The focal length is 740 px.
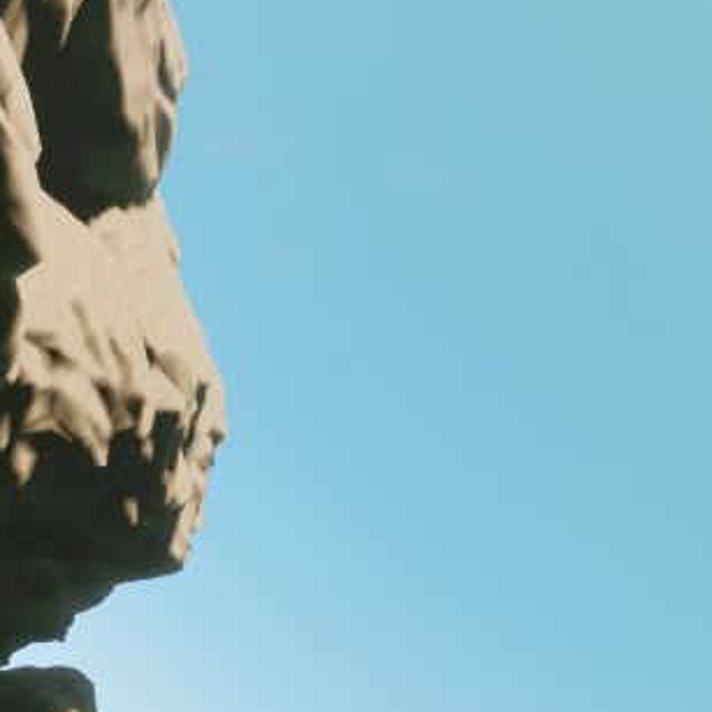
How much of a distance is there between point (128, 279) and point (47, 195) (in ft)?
19.1

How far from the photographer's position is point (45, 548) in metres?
36.0

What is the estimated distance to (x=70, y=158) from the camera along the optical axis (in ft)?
142

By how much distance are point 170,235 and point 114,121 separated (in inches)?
445

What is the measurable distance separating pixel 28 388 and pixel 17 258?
331 inches

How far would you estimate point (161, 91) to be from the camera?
4881 centimetres

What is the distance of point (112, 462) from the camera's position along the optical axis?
114ft

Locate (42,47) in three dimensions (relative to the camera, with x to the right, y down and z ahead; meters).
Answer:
(-15.67, -15.14, 35.44)

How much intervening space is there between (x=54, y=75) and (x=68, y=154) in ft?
21.3

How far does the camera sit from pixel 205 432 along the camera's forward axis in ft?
178

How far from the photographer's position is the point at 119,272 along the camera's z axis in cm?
3757

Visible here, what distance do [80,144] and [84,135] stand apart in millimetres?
766

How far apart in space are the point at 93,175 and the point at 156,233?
559cm

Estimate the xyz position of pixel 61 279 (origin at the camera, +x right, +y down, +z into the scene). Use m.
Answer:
(-13.74, -3.50, 32.66)

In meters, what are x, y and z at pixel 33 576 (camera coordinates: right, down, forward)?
(-17.80, 12.02, 37.84)

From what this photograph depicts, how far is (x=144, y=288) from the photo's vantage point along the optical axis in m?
41.6

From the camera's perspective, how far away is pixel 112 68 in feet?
138

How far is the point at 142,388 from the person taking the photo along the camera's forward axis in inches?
1402
